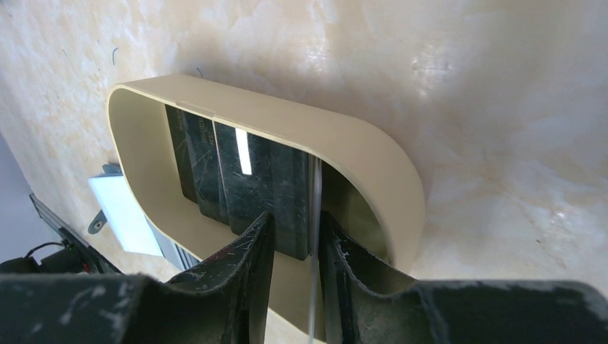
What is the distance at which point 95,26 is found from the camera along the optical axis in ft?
0.801

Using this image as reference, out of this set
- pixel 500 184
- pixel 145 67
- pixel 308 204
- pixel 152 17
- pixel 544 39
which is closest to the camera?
pixel 544 39

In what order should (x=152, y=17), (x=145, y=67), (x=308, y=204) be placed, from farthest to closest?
(x=145, y=67) → (x=152, y=17) → (x=308, y=204)

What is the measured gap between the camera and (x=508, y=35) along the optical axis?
0.093 metres

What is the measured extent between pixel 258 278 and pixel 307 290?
0.081 meters

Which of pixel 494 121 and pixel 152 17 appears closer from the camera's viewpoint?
pixel 494 121

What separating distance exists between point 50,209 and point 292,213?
2.651 ft

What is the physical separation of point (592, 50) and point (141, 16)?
23.1 centimetres

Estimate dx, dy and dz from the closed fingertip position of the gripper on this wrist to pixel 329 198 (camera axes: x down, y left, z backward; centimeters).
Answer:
(-0.8, -1.7, -1.5)

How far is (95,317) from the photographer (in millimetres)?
31

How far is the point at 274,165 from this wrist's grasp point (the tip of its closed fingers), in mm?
29

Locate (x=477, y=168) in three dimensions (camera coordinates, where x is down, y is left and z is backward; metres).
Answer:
(-0.002, -0.064, -0.114)

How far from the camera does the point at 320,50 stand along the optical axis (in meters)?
0.133

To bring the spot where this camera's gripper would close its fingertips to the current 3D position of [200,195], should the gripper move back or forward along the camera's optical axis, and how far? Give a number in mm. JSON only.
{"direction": "forward", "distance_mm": 59}

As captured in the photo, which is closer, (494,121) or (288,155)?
(494,121)

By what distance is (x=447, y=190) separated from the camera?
0.407 feet

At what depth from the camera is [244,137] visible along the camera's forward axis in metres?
0.161

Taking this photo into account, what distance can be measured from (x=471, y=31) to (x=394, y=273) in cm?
8.0

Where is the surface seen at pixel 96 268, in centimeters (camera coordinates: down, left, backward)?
(18.7, 41.4, -61.0)

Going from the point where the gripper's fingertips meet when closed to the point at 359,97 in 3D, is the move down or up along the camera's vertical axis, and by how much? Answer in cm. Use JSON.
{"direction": "up", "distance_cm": 5.3}

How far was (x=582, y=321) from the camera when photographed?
0.102 feet

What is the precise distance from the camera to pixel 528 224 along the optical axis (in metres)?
0.111

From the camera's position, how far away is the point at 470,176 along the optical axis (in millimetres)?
117

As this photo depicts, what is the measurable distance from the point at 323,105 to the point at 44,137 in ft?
1.760

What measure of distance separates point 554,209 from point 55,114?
20.18 inches

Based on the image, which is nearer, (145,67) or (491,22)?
(491,22)

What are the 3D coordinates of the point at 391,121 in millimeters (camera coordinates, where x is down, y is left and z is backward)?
(-22, -36, -127)
